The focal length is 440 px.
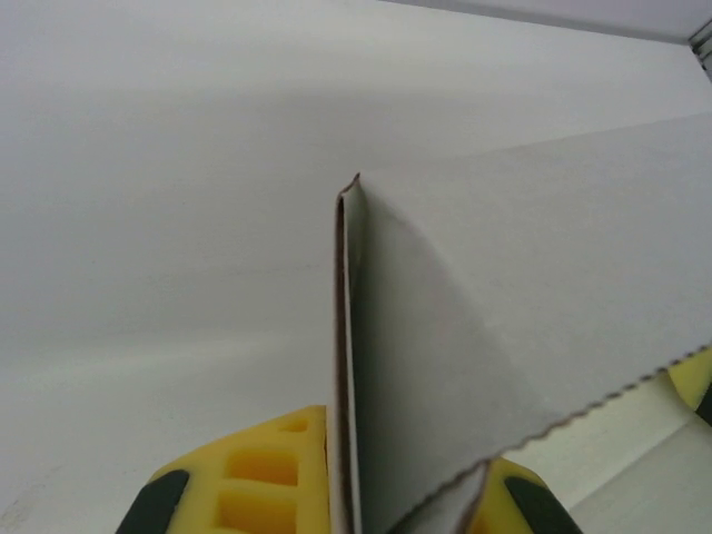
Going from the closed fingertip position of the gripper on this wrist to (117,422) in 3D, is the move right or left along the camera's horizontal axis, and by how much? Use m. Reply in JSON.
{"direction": "left", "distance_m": 0.126}

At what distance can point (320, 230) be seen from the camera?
1.006 ft

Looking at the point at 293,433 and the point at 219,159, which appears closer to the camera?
the point at 293,433

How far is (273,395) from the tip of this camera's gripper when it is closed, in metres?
0.174

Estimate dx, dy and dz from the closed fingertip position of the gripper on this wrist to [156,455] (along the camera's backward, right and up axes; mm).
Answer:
(-134, -105, -64)

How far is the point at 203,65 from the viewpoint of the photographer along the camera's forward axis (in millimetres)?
332

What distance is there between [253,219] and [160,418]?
13.4 centimetres

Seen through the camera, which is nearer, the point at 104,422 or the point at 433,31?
the point at 104,422

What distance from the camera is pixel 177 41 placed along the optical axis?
0.334 metres

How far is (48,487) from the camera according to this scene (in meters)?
0.209

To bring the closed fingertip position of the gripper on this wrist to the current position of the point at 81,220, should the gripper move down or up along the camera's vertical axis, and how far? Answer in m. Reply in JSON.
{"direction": "up", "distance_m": 0.062}

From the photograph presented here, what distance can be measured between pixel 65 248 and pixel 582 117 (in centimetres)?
47.2

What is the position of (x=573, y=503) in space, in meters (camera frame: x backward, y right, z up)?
(-0.282, 0.144, -0.154)

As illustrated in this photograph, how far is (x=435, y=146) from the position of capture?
370 millimetres

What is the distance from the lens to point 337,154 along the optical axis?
0.337m

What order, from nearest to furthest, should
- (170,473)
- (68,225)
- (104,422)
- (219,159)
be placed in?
(170,473)
(104,422)
(68,225)
(219,159)

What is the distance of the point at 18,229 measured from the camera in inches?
9.83

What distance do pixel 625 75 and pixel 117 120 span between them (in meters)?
0.536

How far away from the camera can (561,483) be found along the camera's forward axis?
11.23 inches

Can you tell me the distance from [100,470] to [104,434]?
17mm

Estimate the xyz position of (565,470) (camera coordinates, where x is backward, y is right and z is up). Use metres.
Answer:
(-0.290, 0.143, -0.136)

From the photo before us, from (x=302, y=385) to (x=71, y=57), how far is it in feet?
0.909

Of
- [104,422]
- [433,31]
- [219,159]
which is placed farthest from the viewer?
[433,31]

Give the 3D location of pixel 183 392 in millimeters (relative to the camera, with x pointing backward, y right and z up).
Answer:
(-242, -95, -70)

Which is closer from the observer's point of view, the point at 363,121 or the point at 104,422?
the point at 104,422

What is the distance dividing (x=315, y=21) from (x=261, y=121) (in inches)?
5.04

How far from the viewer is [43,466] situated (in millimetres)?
211
